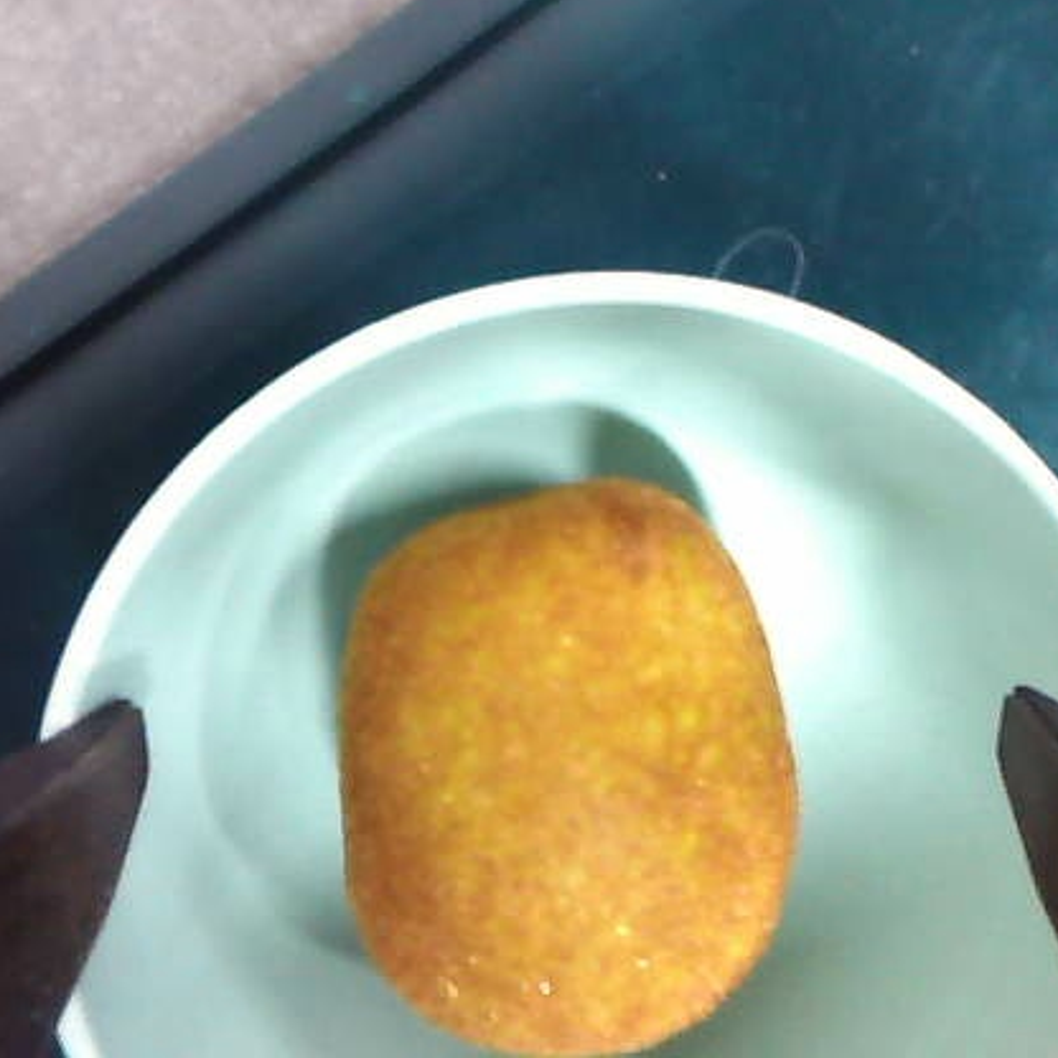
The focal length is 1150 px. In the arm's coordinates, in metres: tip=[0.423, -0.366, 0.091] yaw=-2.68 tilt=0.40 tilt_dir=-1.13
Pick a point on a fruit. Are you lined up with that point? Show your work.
Fruit: pixel (565, 710)
Where the gripper would land: (587, 713)
Gap right in the image ≈ -0.002 m
Gap up in the image ≈ 0.000 m
Image right, in the arm's axes = (cos(yaw), sin(yaw)) = (cos(-2.68), sin(-2.68)) = (-0.895, -0.445)
Image up, in the arm's axes = (-sin(yaw), cos(yaw)) = (0.445, -0.895)
Move = gap right × image right + gap up × image up = -0.002 × (-0.895, -0.445) + 0.000 × (0.445, -0.895) = (0.002, 0.001) m
New position = tip + move = (0.423, -0.366) + (0.002, 0.001) = (0.425, -0.365) m
Length of the move = √(0.002² + 0.001²) = 0.002 m
Lined up (within 0.02 m)? 0.002 < 0.02, so yes
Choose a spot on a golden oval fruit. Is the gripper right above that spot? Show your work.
Golden oval fruit: pixel (565, 766)
Where the gripper would land: (587, 713)
Gap right in the image ≈ -0.002 m
Gap up in the image ≈ -0.006 m
Image right, in the arm's axes = (cos(yaw), sin(yaw)) = (cos(-2.68), sin(-2.68)) = (-0.895, -0.445)
Image up, in the arm's axes = (-sin(yaw), cos(yaw)) = (0.445, -0.895)
Move = gap right × image right + gap up × image up = -0.002 × (-0.895, -0.445) + (-0.006) × (0.445, -0.895) = (-0.001, 0.006) m
New position = tip + move = (0.423, -0.366) + (-0.001, 0.006) = (0.422, -0.360) m
Length of the move = √((-0.001)² + 0.006²) = 0.006 m
Lined up (within 0.02 m)? 0.006 < 0.02, so yes
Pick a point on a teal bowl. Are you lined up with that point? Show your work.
Teal bowl: pixel (916, 527)
Where the gripper would land: (587, 713)
Gap right in the image ≈ 0.046 m
Gap up in the image ≈ 0.020 m
Image right, in the arm's axes = (cos(yaw), sin(yaw)) = (cos(-2.68), sin(-2.68)) = (-0.895, -0.445)
Image up, in the arm's axes = (-sin(yaw), cos(yaw)) = (0.445, -0.895)
Move = gap right × image right + gap up × image up = 0.046 × (-0.895, -0.445) + 0.020 × (0.445, -0.895) = (-0.032, -0.038) m
New position = tip + move = (0.423, -0.366) + (-0.032, -0.038) = (0.391, -0.404) m
Length of the move = √((-0.032)² + (-0.038)²) = 0.050 m
Lined up (within 0.02 m)? 0.050 ≥ 0.02, so no
